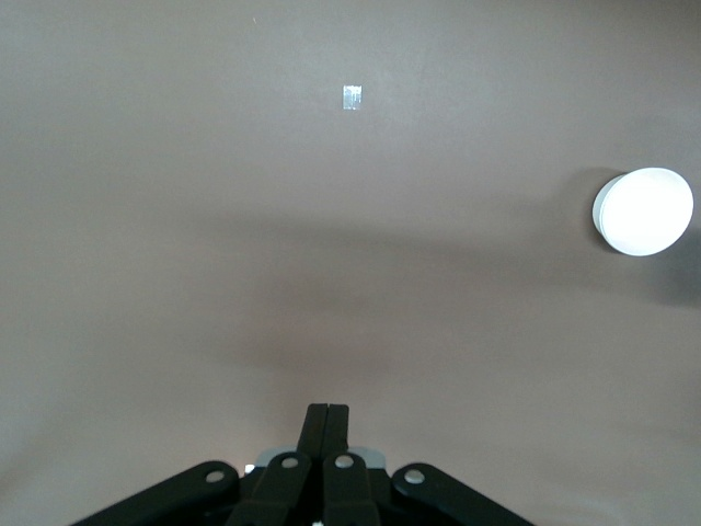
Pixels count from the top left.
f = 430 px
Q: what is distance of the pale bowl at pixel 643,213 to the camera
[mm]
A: Around 590 mm.
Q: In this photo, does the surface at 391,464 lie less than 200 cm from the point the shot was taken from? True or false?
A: True.
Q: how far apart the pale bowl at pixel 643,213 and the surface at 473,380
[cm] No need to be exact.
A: It's about 35 cm.
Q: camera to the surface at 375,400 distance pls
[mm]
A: About 710 mm from the camera.
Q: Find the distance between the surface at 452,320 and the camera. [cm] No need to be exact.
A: It's 67 cm away.
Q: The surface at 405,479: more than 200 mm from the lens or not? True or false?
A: False.
